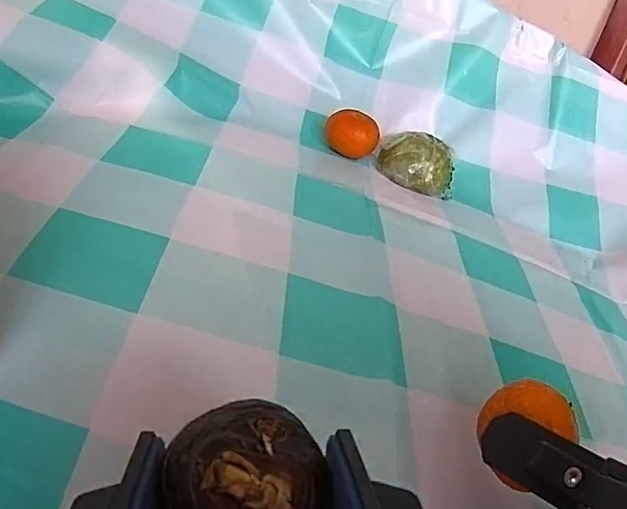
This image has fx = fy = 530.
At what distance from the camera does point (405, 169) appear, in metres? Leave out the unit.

0.394

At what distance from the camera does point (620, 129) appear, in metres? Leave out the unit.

0.468

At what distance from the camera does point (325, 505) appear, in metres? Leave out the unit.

0.104

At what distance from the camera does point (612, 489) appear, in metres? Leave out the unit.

0.103

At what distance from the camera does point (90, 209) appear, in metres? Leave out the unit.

0.240

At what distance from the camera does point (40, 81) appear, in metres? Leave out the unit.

0.299

